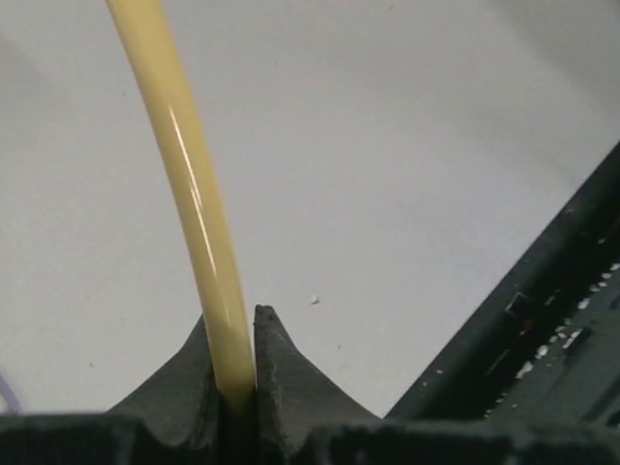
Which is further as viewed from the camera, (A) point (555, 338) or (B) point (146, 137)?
(A) point (555, 338)

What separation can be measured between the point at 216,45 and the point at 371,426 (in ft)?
0.85

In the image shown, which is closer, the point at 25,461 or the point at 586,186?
the point at 25,461

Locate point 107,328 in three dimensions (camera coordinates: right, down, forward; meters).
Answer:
(-0.102, 0.048, 0.259)

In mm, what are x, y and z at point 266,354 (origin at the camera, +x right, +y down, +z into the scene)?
(-9, 24, 103)

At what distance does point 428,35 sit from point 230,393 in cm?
25.0

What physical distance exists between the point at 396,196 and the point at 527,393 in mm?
128

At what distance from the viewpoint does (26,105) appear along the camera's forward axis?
0.817 feet

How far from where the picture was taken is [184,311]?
0.27m

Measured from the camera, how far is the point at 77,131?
0.834ft

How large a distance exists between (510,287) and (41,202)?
0.25 meters

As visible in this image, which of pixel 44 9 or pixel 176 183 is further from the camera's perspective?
pixel 44 9

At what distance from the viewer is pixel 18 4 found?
0.812 ft

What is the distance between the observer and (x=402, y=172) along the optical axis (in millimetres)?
287

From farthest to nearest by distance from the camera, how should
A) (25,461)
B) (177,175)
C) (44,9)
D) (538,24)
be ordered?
(538,24) > (44,9) > (177,175) > (25,461)

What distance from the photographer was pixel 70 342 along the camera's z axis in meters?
0.26

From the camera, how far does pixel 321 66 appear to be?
277mm

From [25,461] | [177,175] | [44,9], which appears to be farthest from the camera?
[44,9]

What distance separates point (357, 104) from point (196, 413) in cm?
22.9

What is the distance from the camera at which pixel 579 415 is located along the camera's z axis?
305 mm

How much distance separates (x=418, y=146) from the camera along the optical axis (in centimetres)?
28.9

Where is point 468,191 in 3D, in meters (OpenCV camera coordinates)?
(0.082, -0.021, 0.295)

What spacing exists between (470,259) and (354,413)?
0.755 feet
